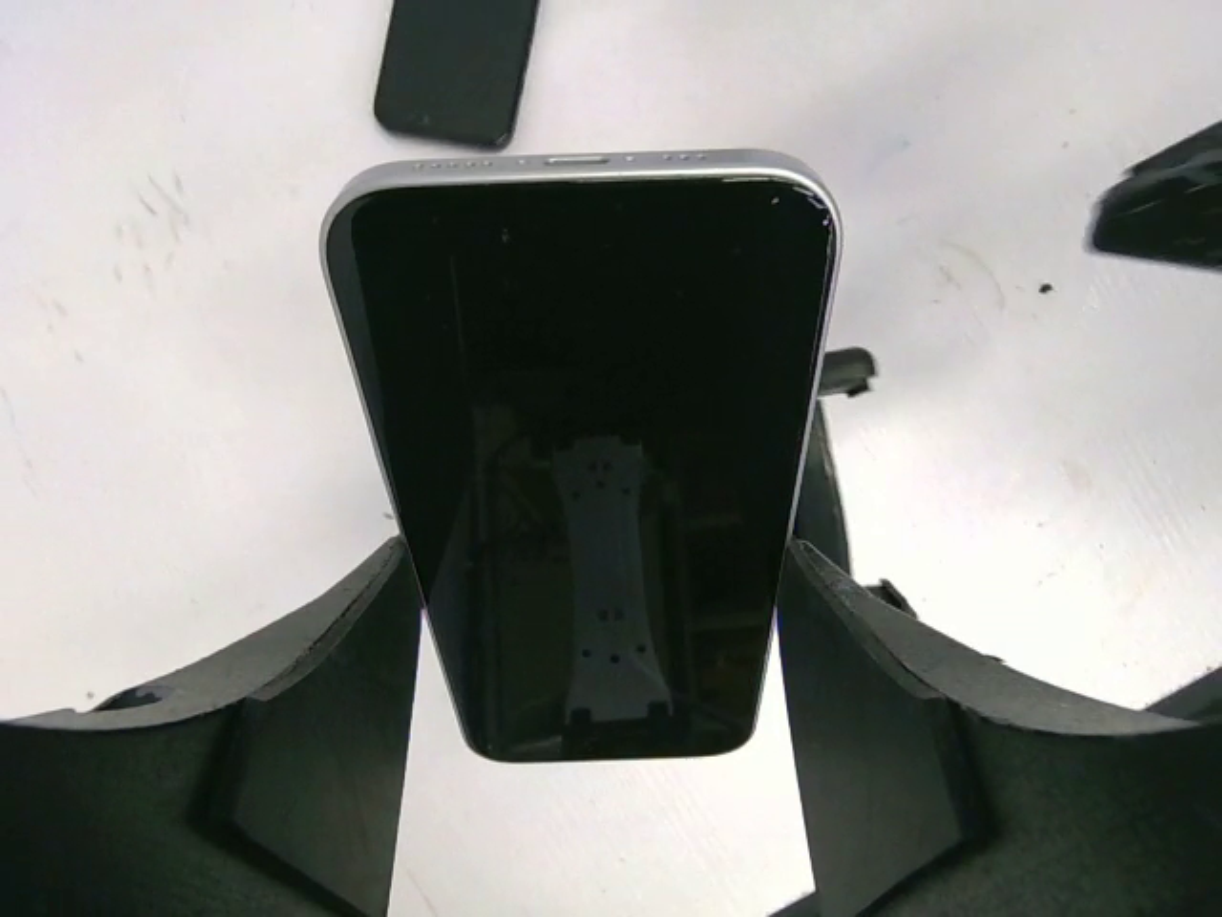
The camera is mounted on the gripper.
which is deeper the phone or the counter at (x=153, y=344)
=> The counter.
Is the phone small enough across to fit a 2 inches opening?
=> No.
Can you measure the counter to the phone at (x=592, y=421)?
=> 14.3 inches.
